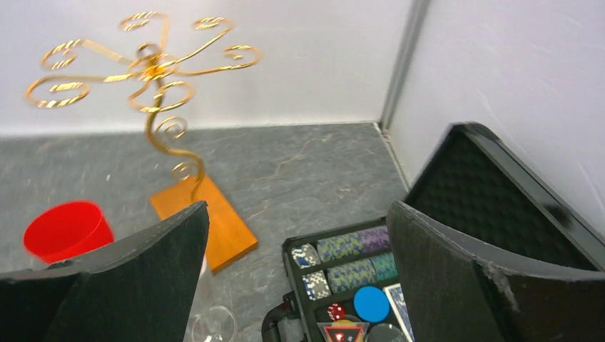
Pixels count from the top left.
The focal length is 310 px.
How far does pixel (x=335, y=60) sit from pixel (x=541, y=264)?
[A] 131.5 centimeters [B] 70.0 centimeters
B
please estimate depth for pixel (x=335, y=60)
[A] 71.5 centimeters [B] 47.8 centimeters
A
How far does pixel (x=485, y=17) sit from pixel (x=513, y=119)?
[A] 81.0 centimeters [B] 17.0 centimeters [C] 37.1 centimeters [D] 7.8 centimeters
B
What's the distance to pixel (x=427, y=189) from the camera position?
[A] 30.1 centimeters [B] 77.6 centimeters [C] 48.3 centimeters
C
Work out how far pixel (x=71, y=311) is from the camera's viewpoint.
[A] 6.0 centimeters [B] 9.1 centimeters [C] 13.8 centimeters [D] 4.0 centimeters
A
